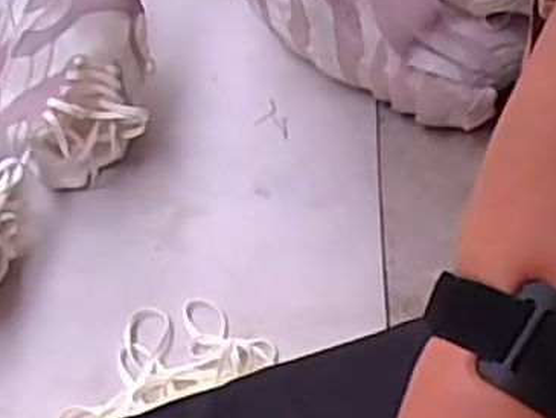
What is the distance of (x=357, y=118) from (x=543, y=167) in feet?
2.37

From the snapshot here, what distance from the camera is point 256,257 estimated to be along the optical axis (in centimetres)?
91.2

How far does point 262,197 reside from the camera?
960 mm

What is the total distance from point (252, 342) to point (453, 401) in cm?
56.2

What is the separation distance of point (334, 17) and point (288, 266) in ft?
0.85

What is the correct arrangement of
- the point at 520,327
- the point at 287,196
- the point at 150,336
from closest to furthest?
the point at 520,327, the point at 150,336, the point at 287,196

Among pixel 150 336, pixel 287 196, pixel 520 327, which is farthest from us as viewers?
pixel 287 196

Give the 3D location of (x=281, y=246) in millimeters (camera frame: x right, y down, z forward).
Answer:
(3, 38, 923)

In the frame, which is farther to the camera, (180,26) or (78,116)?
(180,26)

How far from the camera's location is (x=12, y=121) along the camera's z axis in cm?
91.8

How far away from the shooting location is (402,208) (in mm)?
946

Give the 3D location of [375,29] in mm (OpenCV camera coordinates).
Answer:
(100, -183, 936)

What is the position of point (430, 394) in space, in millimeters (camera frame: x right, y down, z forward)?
(49, 60, 296)

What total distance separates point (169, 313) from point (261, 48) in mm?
336

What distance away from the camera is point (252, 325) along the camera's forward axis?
863mm

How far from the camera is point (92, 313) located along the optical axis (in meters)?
0.88

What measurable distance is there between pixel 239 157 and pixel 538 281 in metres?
0.72

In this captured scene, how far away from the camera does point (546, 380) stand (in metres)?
0.28

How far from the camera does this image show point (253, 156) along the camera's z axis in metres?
0.99

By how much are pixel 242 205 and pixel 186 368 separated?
0.656 feet

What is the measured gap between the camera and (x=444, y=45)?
35.98 inches

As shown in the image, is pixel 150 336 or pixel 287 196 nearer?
pixel 150 336

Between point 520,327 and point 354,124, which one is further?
point 354,124
